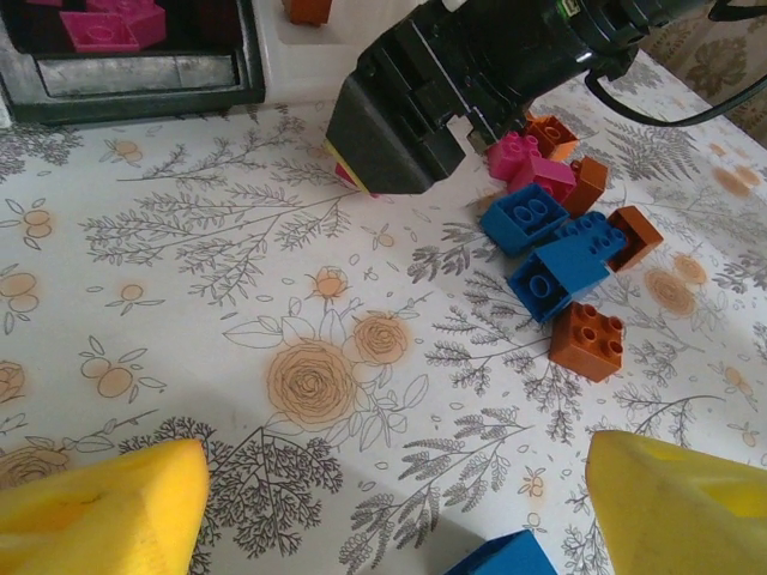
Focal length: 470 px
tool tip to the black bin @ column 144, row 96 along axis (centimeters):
18.3
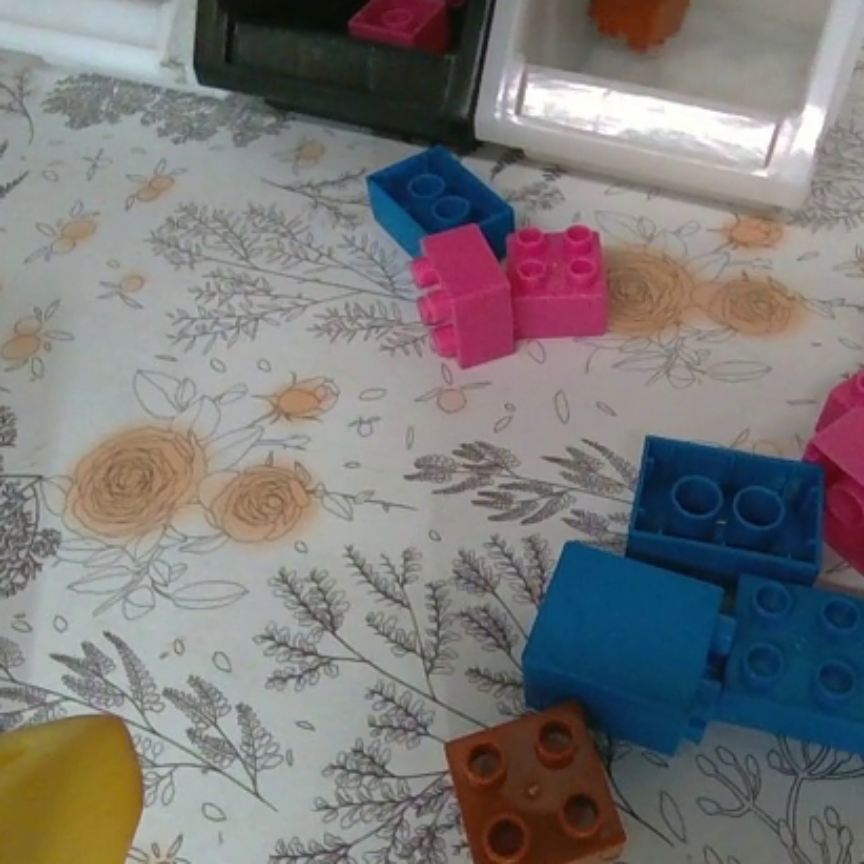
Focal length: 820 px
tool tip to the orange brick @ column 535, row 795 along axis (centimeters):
5.6
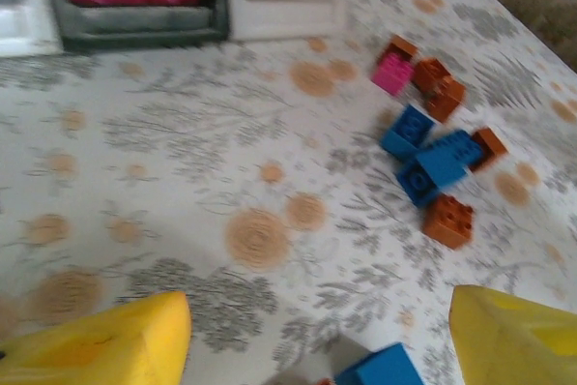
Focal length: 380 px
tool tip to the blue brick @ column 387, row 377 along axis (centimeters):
5.5
